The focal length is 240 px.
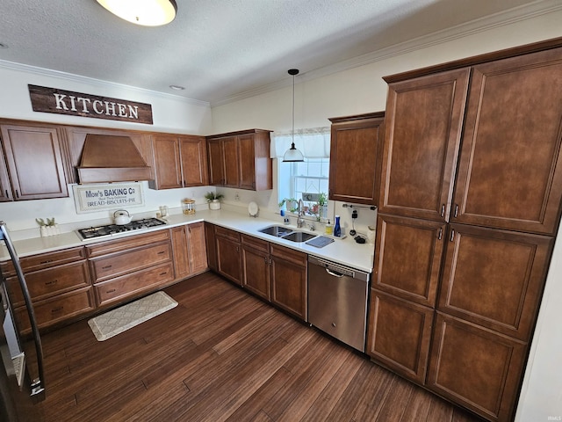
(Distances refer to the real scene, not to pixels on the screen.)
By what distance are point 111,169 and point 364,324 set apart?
10.6 ft

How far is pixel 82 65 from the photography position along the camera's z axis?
99.7 inches

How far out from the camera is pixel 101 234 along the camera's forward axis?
2.85 m

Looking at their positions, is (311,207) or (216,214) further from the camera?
(216,214)

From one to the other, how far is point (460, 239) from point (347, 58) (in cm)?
200

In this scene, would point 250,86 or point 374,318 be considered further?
point 250,86

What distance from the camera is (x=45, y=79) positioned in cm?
268

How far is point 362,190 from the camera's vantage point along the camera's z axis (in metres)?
2.29

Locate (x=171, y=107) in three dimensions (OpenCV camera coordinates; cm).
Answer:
(-171, -161, 377)

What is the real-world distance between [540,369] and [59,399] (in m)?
3.25

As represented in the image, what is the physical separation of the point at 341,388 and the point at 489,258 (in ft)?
4.78

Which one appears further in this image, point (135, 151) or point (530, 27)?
point (135, 151)

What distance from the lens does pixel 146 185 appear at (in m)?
3.59

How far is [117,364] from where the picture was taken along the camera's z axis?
2166 mm

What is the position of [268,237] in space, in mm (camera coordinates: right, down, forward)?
(-148, 312, 2807)

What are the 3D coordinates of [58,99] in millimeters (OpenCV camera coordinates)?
(-2570, -1283, 2781)

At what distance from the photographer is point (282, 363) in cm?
216

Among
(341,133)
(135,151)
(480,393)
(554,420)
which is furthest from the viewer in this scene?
(135,151)

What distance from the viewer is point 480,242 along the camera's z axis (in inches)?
59.7

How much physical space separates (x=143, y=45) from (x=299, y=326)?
3.09m

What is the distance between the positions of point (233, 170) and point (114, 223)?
1765 millimetres

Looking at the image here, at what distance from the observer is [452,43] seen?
1.95 metres

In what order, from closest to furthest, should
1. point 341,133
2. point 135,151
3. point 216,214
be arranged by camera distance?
point 341,133 → point 135,151 → point 216,214
